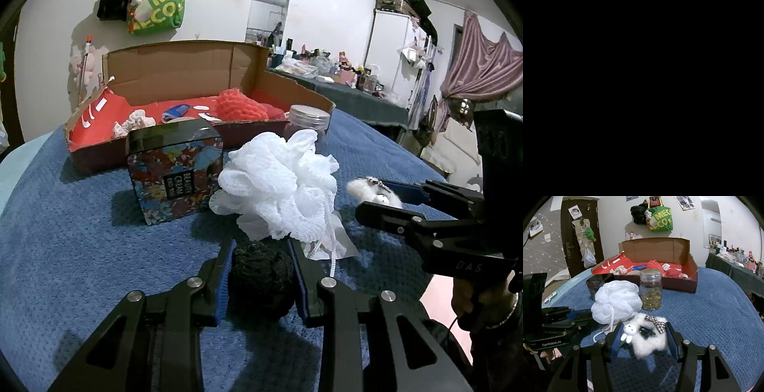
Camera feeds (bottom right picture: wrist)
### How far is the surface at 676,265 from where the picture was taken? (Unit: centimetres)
40.8 centimetres.

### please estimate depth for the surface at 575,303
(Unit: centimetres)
22.9 centimetres.

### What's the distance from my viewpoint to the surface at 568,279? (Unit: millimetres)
904 millimetres.

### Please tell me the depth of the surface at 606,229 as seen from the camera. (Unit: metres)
1.184 metres.

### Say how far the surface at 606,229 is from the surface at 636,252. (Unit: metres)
1.385 metres.

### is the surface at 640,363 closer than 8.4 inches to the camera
Yes.

